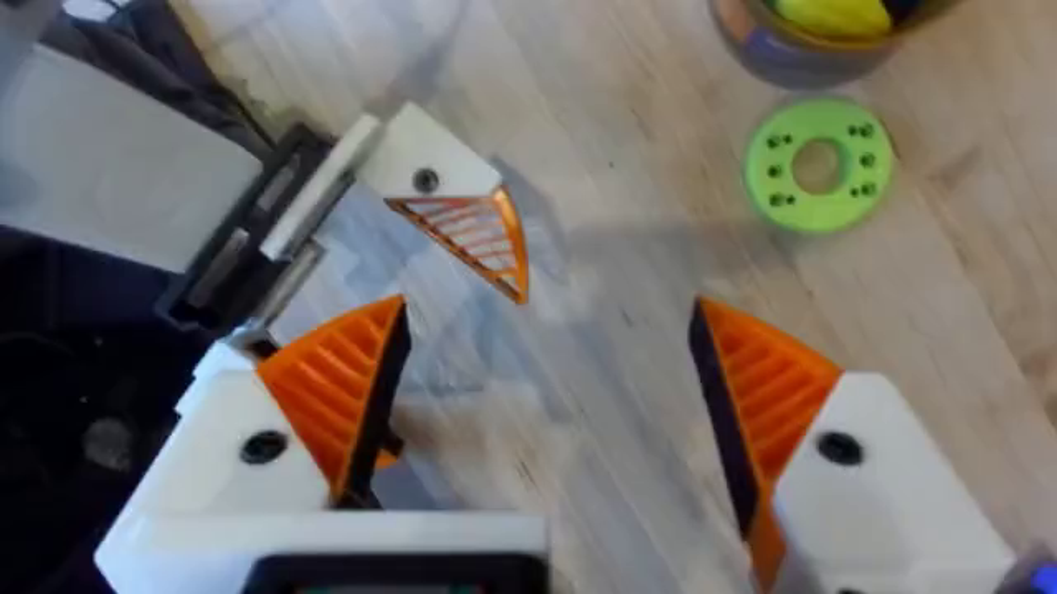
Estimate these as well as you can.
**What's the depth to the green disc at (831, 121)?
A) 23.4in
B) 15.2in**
B

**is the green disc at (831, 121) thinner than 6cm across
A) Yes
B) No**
B

